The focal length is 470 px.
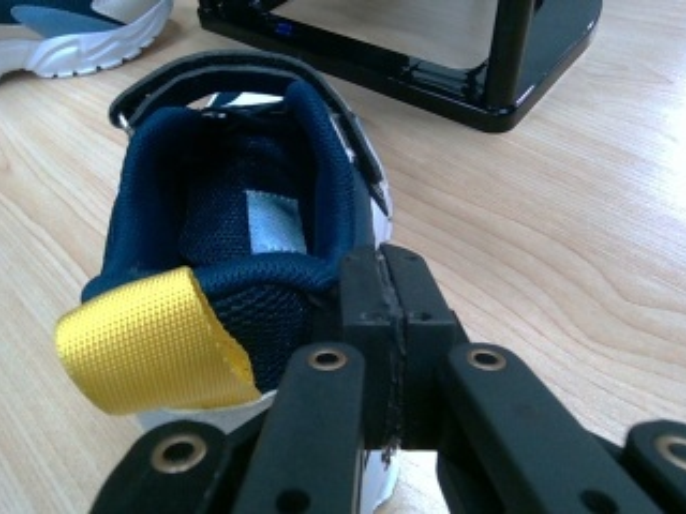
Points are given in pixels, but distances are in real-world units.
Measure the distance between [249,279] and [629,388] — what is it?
14.8 cm

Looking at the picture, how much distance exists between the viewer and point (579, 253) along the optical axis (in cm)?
20.4

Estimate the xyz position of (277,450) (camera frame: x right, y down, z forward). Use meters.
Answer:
(-0.007, 0.022, 0.053)

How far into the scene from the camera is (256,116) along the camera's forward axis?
146 mm

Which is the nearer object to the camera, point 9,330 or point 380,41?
point 9,330

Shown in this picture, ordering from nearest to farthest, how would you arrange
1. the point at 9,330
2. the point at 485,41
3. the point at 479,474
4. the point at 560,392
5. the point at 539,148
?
the point at 479,474
the point at 560,392
the point at 9,330
the point at 539,148
the point at 485,41

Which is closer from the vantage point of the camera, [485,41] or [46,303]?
[46,303]

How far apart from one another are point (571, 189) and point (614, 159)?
0.109 ft

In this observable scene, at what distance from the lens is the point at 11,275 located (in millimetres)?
227

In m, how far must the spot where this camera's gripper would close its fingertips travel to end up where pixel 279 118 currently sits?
0.07

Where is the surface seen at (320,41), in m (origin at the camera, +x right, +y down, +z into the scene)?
(-0.015, -0.147, 0.316)

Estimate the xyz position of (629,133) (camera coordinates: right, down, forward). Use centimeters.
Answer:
(15.2, -6.6, 24.8)

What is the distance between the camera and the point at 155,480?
0.05m

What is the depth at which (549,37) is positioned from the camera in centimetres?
29.2

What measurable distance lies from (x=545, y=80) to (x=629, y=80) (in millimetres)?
54

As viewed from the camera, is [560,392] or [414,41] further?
[414,41]

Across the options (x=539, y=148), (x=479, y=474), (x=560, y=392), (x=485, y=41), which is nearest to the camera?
(x=479, y=474)

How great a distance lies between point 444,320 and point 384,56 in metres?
0.26

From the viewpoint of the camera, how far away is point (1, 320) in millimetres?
211

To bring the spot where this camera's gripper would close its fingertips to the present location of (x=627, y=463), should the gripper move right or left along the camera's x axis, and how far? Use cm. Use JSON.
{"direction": "right", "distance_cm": 2.6}

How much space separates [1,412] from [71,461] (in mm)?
42

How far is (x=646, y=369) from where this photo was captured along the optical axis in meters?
0.17

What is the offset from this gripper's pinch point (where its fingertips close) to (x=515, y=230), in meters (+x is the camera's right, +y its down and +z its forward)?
(0.072, -0.019, 0.103)

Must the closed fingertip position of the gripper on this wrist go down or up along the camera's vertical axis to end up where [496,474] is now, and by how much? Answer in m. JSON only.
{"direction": "down", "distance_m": 0.019}

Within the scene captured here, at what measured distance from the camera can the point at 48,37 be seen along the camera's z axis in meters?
0.32

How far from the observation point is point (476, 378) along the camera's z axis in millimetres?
65

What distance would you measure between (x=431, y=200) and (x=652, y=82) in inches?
6.35
